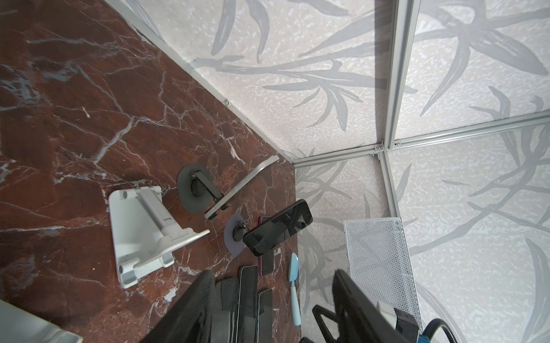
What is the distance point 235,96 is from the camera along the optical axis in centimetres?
51.1

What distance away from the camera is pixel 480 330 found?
1.787ft

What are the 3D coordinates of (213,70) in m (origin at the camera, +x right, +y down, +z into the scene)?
(-0.135, -0.211, 0.432)

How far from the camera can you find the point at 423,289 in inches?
24.52

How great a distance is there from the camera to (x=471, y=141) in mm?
660

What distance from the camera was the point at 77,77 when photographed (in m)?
0.227

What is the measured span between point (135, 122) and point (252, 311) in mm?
439

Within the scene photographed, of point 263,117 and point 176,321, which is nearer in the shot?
point 176,321

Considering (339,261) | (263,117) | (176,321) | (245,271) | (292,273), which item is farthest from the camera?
(339,261)

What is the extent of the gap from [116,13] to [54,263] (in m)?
0.310

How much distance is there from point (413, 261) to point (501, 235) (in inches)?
9.59

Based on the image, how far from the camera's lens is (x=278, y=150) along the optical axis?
778 mm

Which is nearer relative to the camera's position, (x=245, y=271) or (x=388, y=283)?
(x=245, y=271)

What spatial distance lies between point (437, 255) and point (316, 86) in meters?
0.642

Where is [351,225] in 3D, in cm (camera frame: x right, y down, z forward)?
(27.3, 18.0, 67.8)

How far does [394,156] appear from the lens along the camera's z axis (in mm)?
757

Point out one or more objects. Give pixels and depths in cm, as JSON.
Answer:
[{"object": "back wall", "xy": [298, 89], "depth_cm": 49.7}]

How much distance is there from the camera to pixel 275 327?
21.53 inches
